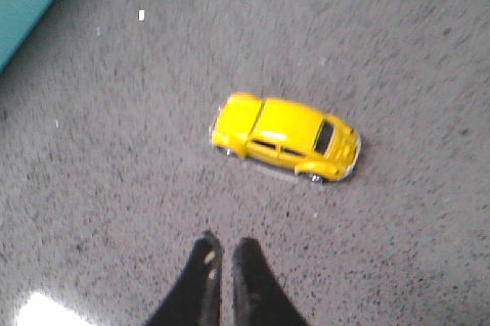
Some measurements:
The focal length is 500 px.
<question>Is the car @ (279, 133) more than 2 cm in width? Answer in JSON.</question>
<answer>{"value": true}</answer>
